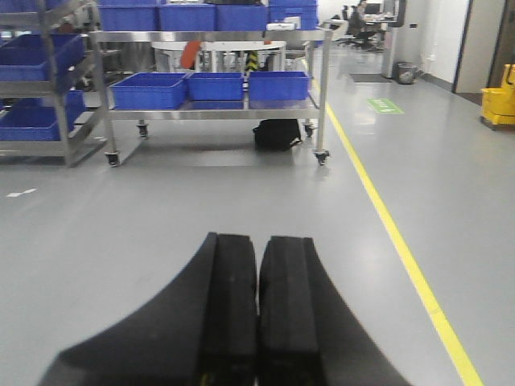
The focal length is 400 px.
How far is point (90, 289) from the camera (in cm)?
153.4
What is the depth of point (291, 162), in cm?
271.3
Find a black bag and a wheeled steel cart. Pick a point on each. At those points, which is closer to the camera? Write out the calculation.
Black bag: at (275, 133), depth ≈ 296.7 cm
Wheeled steel cart: at (210, 36), depth ≈ 246.1 cm
Compare the depths: 246.1 < 296.7
Closer to the camera: wheeled steel cart
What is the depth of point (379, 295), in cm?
147.4
